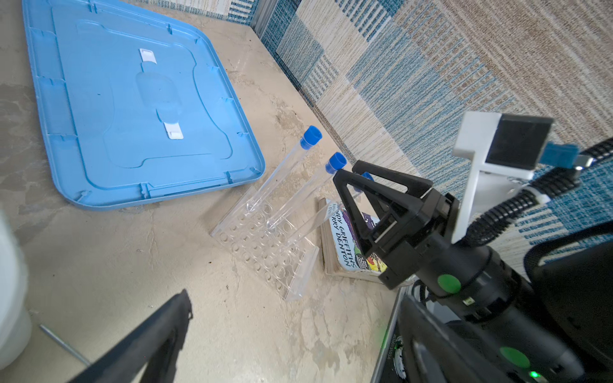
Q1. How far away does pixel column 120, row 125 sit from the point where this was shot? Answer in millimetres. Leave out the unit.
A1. 268

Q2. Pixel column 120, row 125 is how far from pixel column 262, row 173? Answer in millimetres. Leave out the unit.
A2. 190

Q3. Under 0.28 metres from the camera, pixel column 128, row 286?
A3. yep

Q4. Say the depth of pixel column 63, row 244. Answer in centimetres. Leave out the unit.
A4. 19.6

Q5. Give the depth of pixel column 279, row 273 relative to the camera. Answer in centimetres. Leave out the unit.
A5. 30.2

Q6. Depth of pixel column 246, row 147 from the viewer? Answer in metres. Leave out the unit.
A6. 0.373

